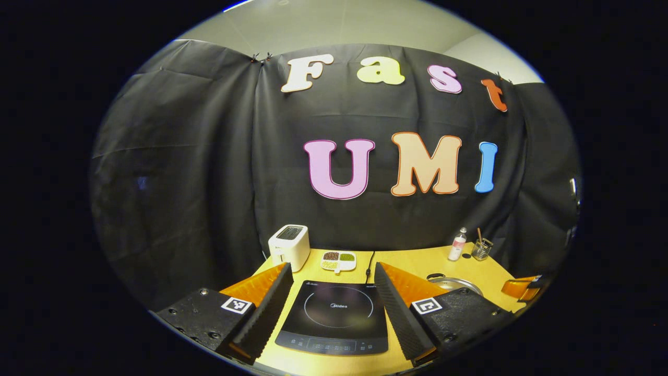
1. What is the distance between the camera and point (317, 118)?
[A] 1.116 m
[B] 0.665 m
[B] 0.665 m
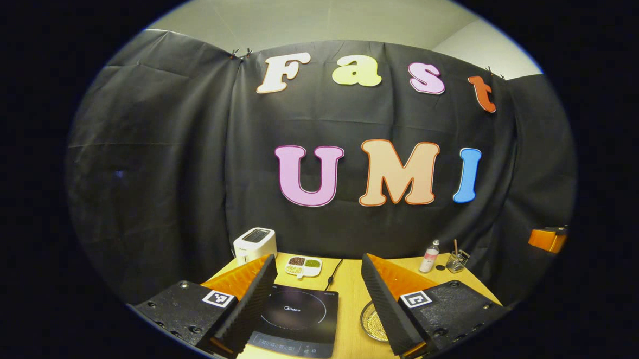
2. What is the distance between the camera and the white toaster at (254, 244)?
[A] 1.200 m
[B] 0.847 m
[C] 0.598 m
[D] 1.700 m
[C] 0.598 m
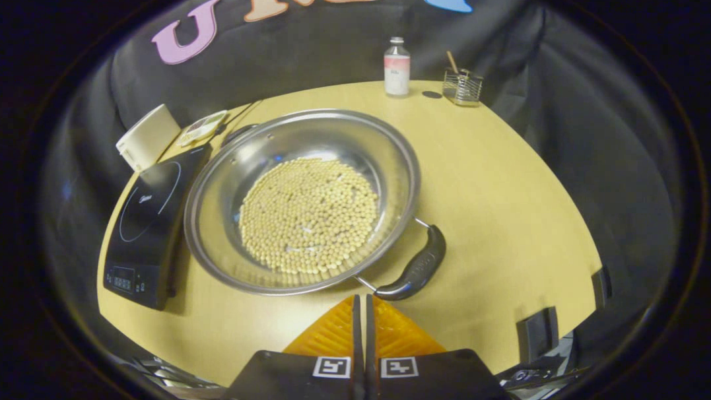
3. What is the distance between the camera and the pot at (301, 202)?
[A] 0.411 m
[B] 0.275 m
[B] 0.275 m
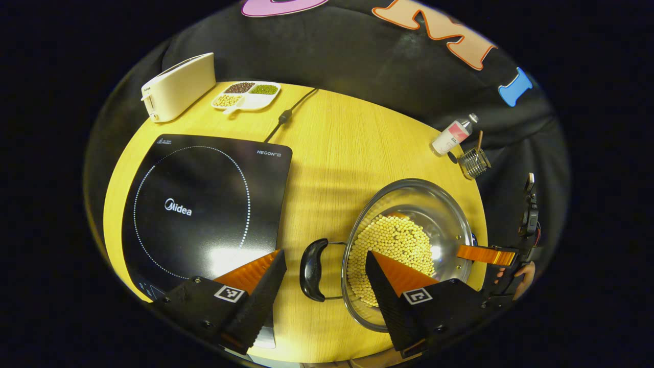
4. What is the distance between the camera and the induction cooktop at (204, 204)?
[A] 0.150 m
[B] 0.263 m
[A] 0.150 m
